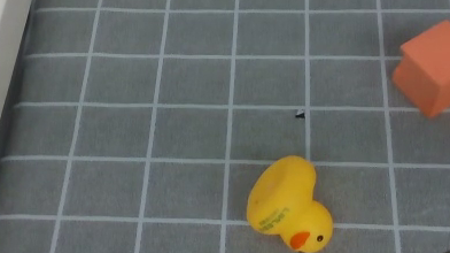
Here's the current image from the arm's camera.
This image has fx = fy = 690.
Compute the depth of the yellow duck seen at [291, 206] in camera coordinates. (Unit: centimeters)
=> Approximately 36.7cm
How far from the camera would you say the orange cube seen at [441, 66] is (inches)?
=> Approximately 16.2in
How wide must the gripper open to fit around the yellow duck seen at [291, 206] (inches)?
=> Approximately 1.9in
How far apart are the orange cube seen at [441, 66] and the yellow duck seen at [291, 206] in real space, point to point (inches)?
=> Approximately 5.1in
